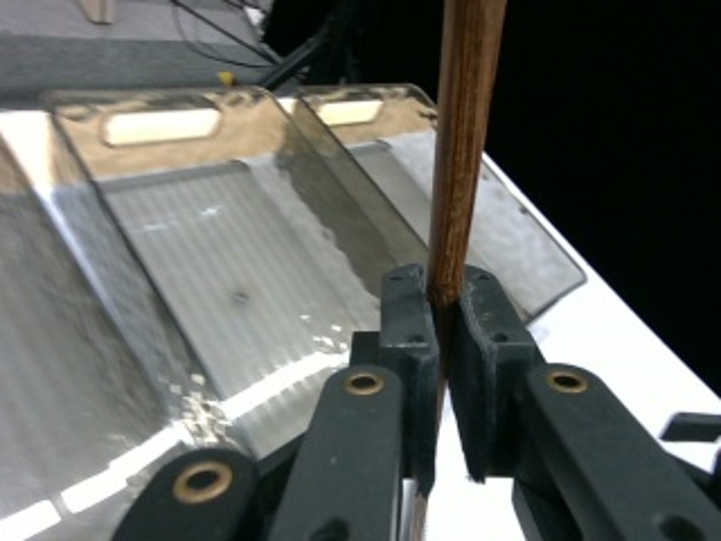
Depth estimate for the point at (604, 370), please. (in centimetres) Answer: 46.9 centimetres
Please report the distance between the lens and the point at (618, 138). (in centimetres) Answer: 101.8 centimetres
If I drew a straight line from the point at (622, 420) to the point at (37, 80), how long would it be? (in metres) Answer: 1.542 metres
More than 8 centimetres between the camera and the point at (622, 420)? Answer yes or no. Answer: No
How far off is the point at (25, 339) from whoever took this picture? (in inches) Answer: 11.1 inches
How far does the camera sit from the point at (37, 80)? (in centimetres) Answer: 126.0 centimetres
